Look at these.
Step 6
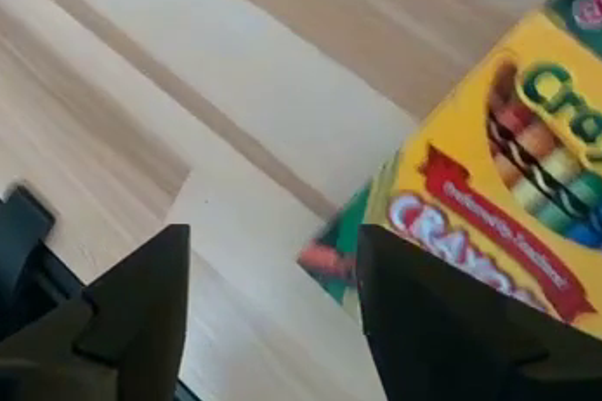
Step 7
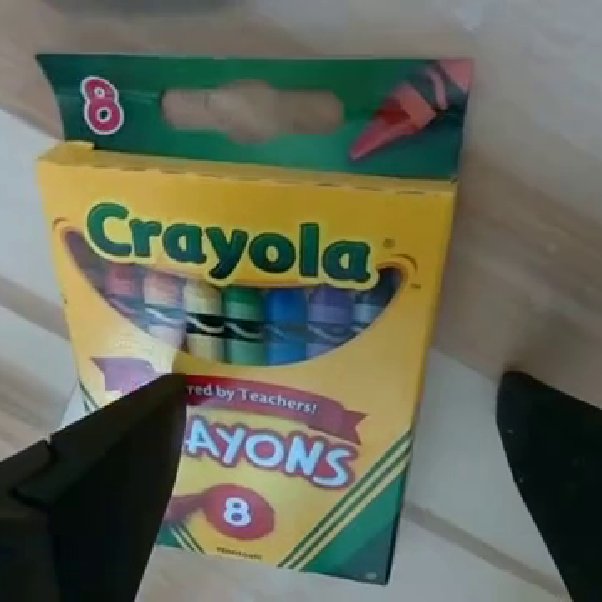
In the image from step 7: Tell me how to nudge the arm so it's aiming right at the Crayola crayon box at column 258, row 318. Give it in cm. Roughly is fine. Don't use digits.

left: two centimetres, up: two centimetres

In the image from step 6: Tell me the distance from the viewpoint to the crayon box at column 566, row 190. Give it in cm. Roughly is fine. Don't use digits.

thirteen centimetres

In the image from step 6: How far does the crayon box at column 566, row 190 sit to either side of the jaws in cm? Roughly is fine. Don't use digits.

right: seven centimetres

